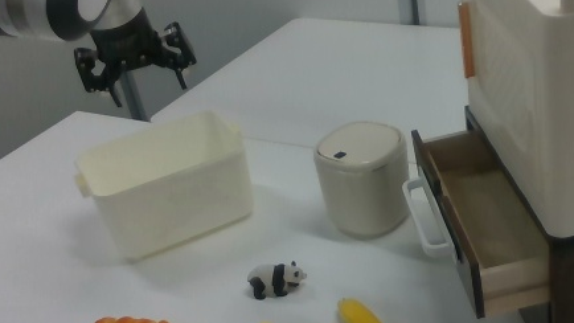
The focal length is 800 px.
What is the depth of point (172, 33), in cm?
106.8
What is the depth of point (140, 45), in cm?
103.5
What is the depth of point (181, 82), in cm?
114.0
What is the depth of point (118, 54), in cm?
103.1
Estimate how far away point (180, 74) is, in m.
1.132
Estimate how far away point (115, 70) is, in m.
1.075
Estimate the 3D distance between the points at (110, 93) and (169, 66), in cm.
9.2
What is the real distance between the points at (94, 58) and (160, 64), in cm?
8.4
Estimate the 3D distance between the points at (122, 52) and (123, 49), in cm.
0.5
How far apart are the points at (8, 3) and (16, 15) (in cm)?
1.4
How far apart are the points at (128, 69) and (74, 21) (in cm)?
23.1
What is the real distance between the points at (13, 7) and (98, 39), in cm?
17.4
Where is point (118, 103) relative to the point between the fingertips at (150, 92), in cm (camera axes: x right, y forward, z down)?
-4.0, -1.7, 1.9
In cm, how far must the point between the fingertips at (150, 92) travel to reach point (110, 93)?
5.8
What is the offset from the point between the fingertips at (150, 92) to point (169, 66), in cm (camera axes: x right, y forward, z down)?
4.0, -4.4, -2.8
